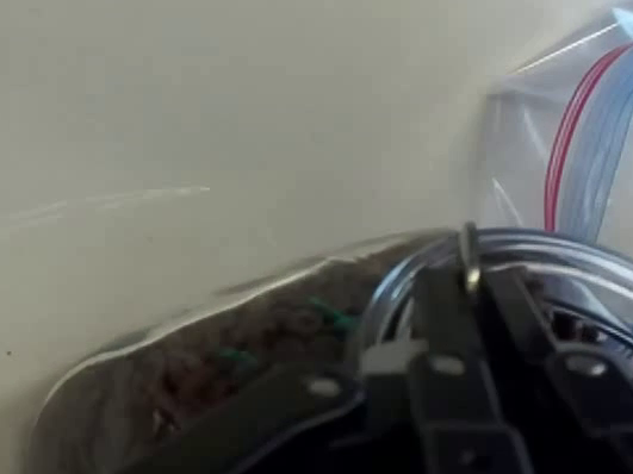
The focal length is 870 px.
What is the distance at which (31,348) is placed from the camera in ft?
0.811

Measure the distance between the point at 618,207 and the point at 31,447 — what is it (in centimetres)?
22.5

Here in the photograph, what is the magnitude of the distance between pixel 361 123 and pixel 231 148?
0.199 feet

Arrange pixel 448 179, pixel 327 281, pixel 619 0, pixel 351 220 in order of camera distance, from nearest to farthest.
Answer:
pixel 327 281 → pixel 351 220 → pixel 448 179 → pixel 619 0

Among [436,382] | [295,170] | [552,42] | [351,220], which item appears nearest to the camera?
[436,382]

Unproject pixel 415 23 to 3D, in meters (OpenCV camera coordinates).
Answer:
(0.038, -0.083, 0.340)

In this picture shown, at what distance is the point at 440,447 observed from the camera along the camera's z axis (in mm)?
100

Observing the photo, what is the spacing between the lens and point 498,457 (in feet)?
0.323

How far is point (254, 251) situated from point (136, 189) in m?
0.052

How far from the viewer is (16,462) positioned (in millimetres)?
248

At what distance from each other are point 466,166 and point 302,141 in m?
0.094

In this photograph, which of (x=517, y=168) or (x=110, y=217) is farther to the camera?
(x=517, y=168)

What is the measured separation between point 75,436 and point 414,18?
20.5 cm

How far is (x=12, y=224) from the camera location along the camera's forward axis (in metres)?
0.239

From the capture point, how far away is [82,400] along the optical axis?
22.0 cm

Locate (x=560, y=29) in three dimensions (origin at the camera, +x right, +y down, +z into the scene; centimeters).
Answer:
(11.3, -9.6, 40.7)

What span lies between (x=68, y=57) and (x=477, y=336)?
0.511 feet

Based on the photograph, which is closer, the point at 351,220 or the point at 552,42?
the point at 351,220

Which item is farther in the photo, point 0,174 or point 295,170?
point 295,170

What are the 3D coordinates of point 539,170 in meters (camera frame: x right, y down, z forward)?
(0.093, -0.028, 0.367)

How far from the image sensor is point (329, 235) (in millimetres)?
322

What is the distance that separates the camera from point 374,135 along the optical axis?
0.332m

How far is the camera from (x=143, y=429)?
0.628ft
